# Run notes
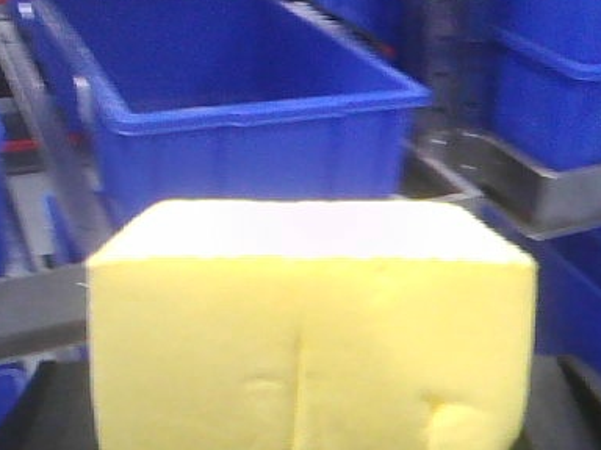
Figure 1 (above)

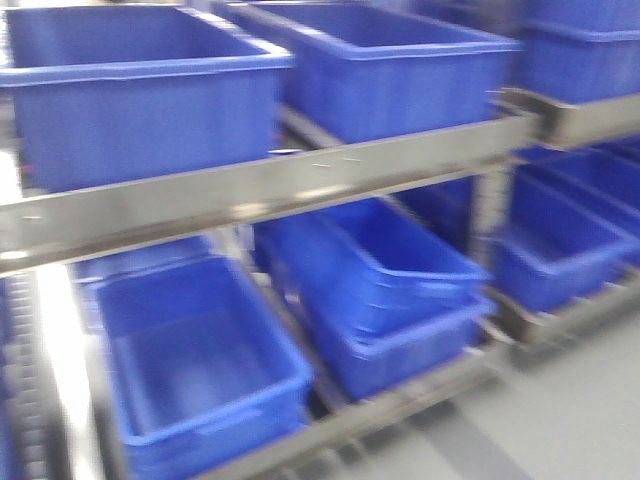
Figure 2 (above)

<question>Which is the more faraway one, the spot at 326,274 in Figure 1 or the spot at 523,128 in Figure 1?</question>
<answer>the spot at 523,128 in Figure 1</answer>
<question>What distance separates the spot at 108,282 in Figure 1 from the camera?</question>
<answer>8.3 centimeters</answer>
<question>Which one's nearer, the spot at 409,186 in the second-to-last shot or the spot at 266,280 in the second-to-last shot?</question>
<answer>the spot at 266,280 in the second-to-last shot</answer>
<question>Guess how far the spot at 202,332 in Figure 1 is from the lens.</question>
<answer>8.4 centimeters</answer>
